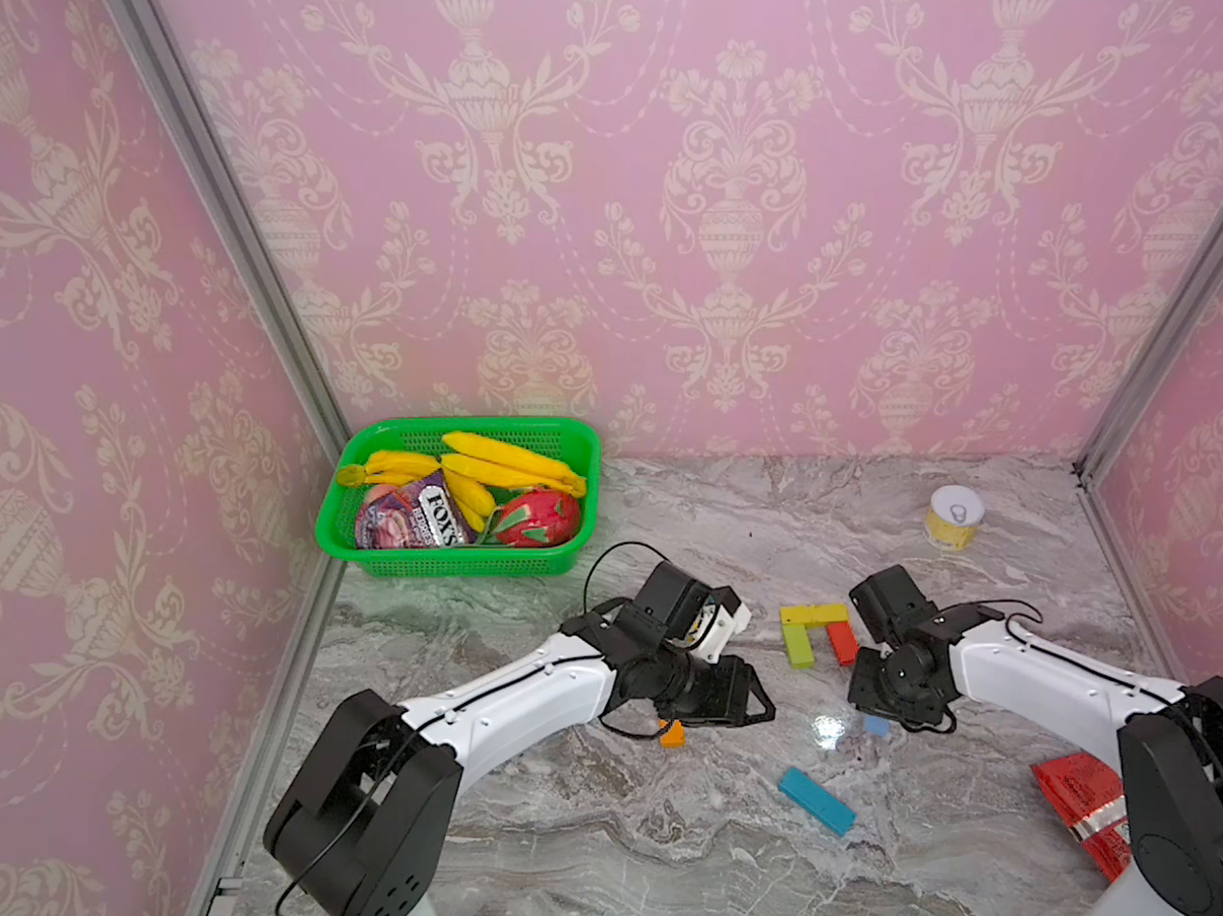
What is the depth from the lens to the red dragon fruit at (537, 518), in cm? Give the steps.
True size ≈ 12.6 cm
Opposite edges: (491, 518), (583, 518)
Size in the image = 583 − 491 = 92 px
Focal length ≈ 770 px
Distance = focal length × true size / size in the image = 770 × 12.6 / 92 = 105.5 cm
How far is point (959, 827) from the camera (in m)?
0.876
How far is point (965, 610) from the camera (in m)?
0.702
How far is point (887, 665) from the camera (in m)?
0.792
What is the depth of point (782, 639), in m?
1.023
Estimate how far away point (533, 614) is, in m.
1.059
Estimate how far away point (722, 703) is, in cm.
75.2
